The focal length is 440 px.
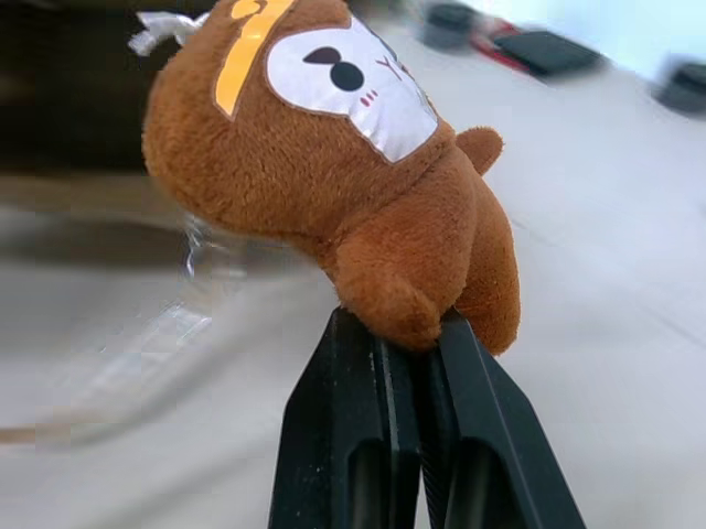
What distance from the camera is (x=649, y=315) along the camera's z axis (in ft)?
0.81

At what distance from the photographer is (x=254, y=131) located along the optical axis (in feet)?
0.29

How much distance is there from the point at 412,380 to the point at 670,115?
550 mm

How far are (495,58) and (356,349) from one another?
22.00 inches

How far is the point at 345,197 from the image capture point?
3.64 inches

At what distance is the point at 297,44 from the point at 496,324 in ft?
0.28

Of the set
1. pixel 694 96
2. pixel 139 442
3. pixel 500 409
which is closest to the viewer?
pixel 500 409

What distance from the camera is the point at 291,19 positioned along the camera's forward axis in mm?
102

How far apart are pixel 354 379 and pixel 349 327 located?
1.5 cm

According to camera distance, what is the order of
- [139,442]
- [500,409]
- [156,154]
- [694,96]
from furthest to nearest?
[694,96] > [139,442] > [156,154] > [500,409]

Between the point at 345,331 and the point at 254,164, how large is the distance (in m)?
0.04

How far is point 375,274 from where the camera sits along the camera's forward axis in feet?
0.26

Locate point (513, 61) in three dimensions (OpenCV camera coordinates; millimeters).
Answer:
(202, -247, 519)

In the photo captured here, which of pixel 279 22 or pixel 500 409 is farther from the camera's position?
pixel 279 22

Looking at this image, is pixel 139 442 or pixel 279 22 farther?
pixel 139 442

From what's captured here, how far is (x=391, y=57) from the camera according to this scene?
11.2cm

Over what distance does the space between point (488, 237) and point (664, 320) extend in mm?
203

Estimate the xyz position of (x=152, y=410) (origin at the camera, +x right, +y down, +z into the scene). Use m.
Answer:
(-0.080, 0.060, 0.178)

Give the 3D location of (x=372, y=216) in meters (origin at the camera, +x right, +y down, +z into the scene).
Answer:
(0.005, -0.010, 0.093)

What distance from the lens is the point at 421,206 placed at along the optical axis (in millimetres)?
92

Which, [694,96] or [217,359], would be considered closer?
[217,359]

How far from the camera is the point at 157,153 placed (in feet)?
0.29

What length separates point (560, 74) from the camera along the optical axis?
50.2 cm
